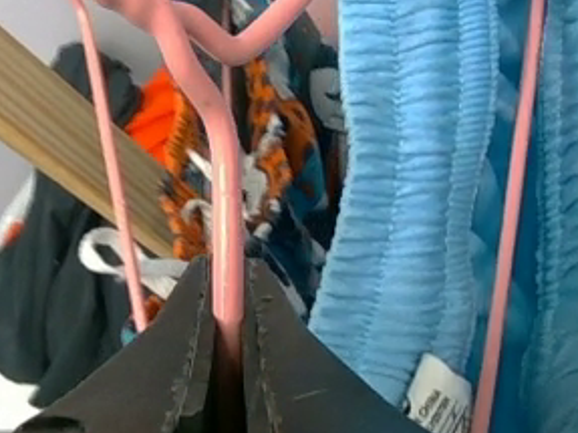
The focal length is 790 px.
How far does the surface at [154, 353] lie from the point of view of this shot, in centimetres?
About 9.8cm.
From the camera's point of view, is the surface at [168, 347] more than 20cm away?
No.
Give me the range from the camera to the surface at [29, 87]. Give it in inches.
About 13.9in.
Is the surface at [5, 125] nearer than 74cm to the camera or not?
Yes.
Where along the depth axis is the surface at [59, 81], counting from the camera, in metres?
About 0.367m.
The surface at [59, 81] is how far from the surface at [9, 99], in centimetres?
About 3.1cm.
